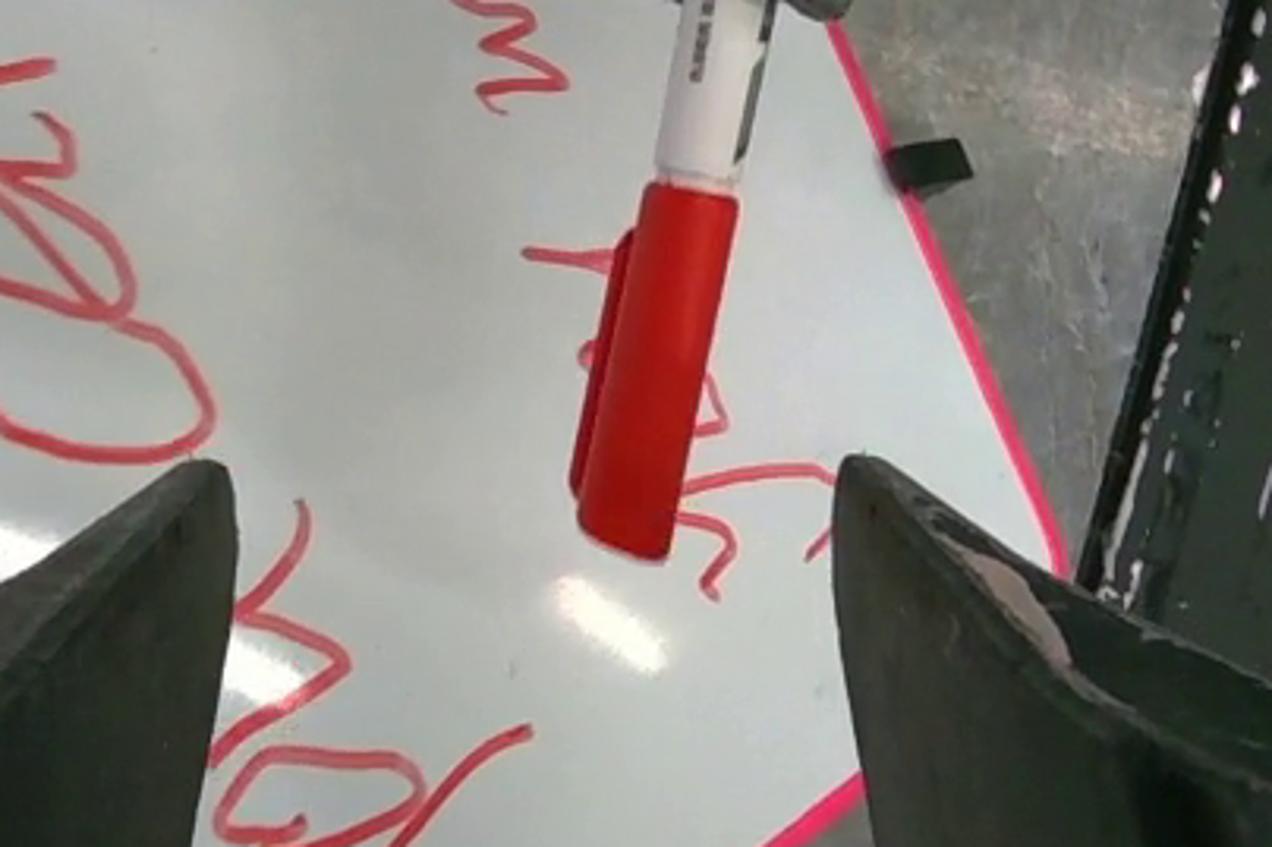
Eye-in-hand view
Which side of centre would the board @ 86,29 appear on in a copy of this photo wrongly mirrored left-to-right twice, left or right?
(A) left
(B) right
A
Would the board @ 86,29 mostly fit inside a crop of the image's left half?
(A) yes
(B) no
A
